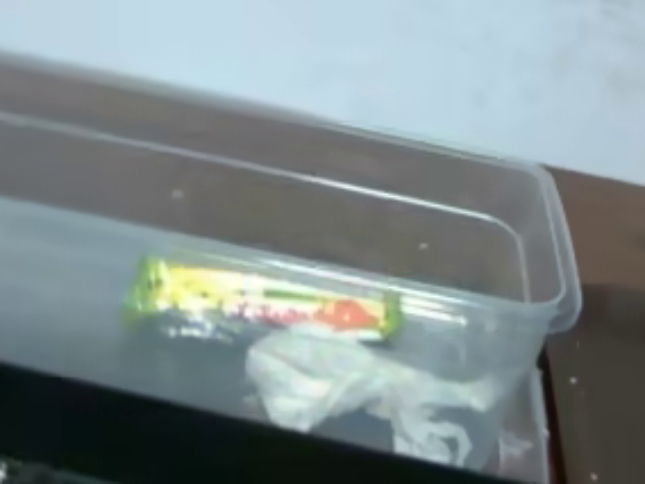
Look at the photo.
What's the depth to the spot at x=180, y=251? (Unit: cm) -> 26.6 cm
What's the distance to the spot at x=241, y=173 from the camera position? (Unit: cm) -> 40.4 cm
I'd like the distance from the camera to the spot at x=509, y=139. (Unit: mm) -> 605 mm
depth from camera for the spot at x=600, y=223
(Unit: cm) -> 53.8 cm
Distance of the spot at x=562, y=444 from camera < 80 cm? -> yes
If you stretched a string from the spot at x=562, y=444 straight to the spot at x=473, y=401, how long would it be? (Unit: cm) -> 6.7 cm
